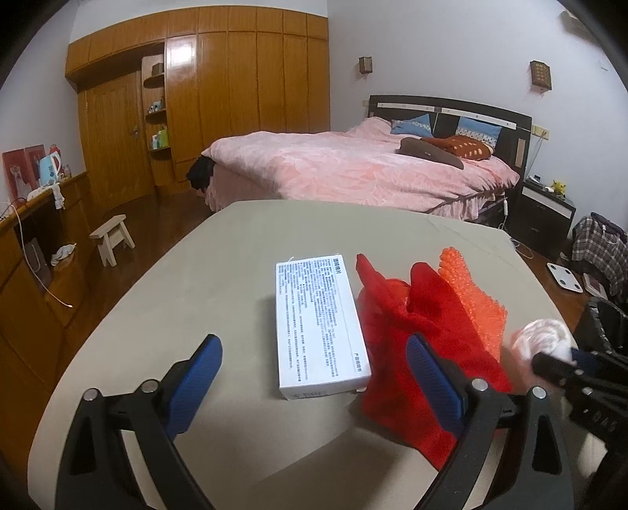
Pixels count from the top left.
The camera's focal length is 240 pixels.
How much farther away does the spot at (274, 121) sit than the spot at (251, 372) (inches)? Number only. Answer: 100.9
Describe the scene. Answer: A gripper with blue pads reaches over a pale tabletop holding a white printed box, a red cloth, an orange textured item and a whitish roll. Behind it is a bedroom with a large bed covered in pink bedding, wooden wardrobes and a dark nightstand. A wooden desk and a small stool are on the left.
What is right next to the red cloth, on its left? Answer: A white box with printed text stands just to the left of the red cloth.
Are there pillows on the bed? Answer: Yes, there are several.
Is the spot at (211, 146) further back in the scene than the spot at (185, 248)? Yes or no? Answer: yes
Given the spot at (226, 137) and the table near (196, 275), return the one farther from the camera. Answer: spot at (226, 137)
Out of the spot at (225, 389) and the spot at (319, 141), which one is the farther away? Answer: spot at (319, 141)
